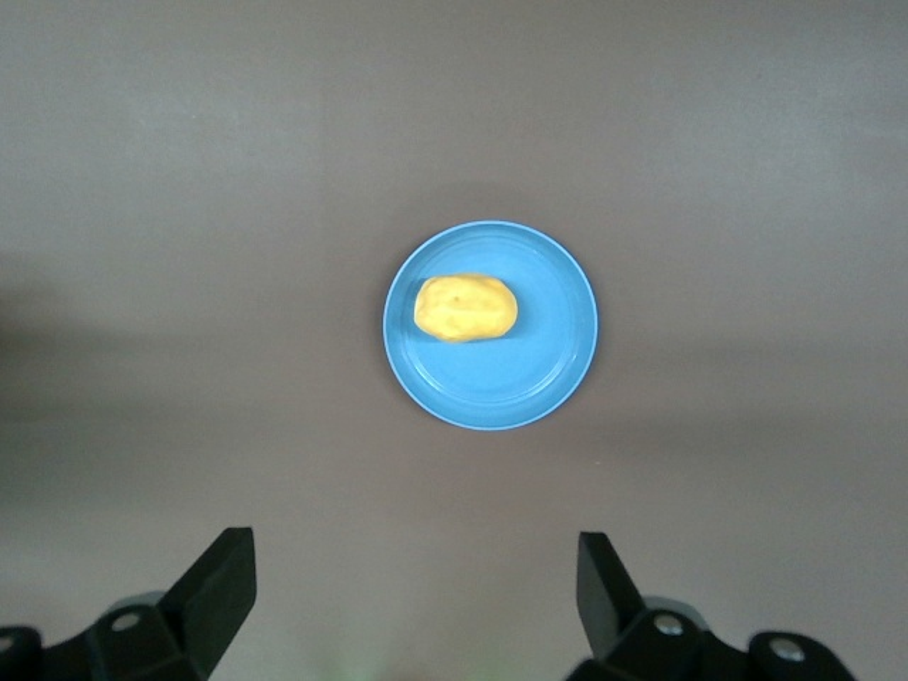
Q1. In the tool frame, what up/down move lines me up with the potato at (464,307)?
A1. 0.054 m up

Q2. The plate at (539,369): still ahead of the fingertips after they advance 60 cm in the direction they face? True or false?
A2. False

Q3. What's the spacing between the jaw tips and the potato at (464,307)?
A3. Approximately 0.324 m

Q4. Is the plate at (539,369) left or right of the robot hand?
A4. Right

